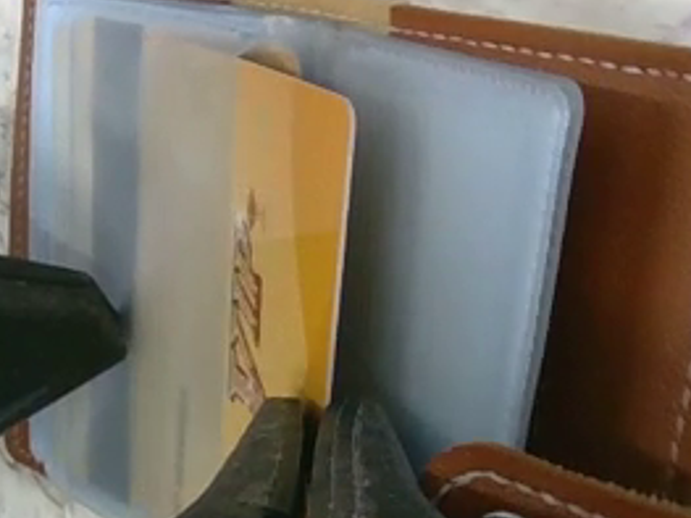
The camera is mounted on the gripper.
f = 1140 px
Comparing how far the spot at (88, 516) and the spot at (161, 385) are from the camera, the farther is the spot at (88, 516).
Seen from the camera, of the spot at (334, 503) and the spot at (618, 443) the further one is the spot at (618, 443).
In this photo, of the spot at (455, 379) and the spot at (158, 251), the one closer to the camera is the spot at (455, 379).
